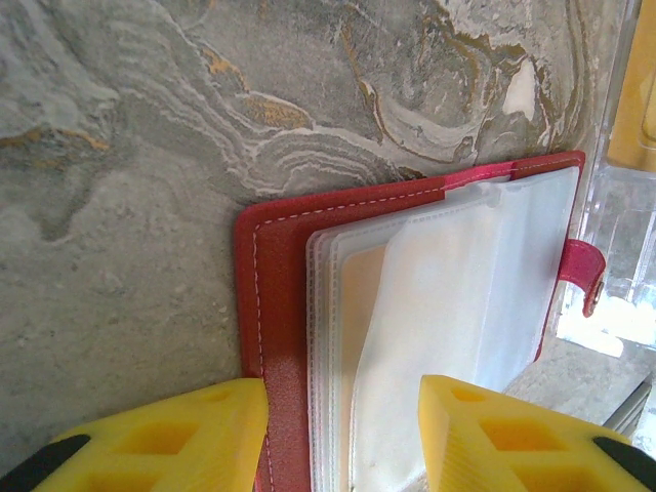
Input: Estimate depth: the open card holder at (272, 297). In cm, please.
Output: 8.3
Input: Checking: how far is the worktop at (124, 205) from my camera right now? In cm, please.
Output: 6.4
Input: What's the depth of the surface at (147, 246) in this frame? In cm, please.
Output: 6.8
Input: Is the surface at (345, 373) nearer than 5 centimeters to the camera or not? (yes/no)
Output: no
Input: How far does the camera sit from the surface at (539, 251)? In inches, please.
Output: 6.3
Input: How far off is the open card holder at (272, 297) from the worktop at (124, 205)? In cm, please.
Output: 3.3
